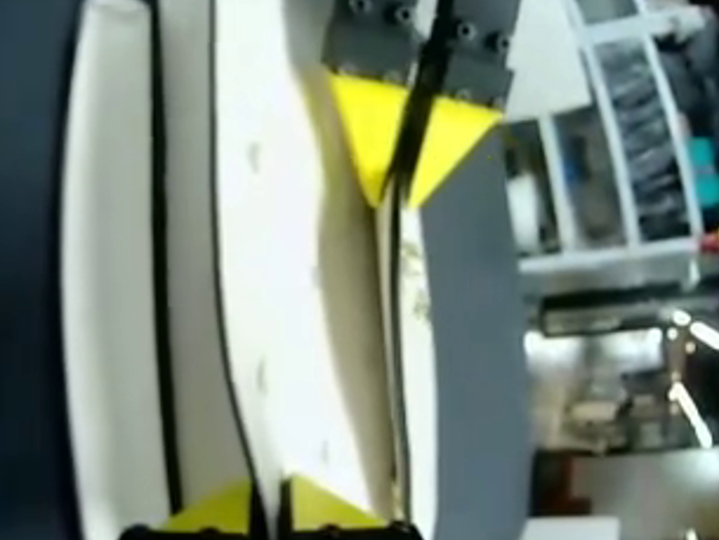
Work out how far the spot at pixel (609, 446) is from the camera's viewpoint. A rough figure will do.
359 centimetres

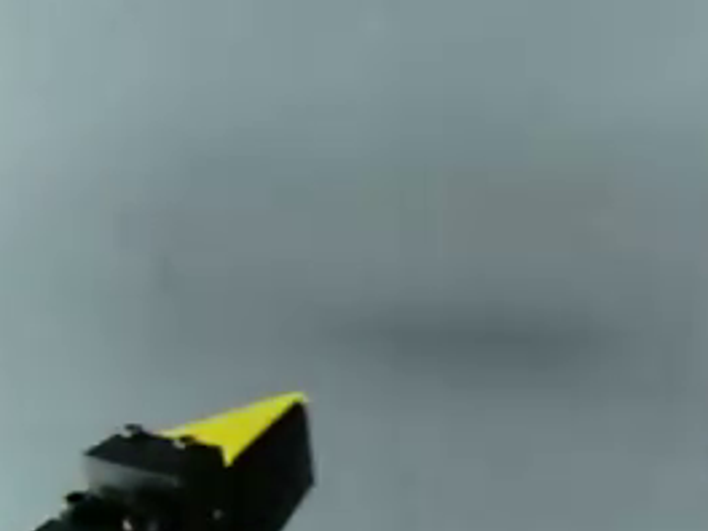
Work out how far the spot at pixel (599, 9) is from the camera's viewpoint. A rough figure will do.
22 centimetres

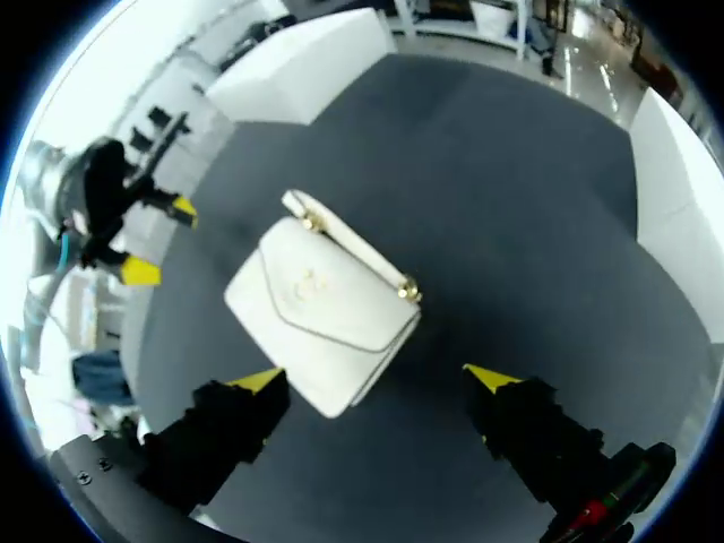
Work out how far the spot at pixel (350, 384) is from the camera's viewpoint. A rough figure will do.
20 centimetres

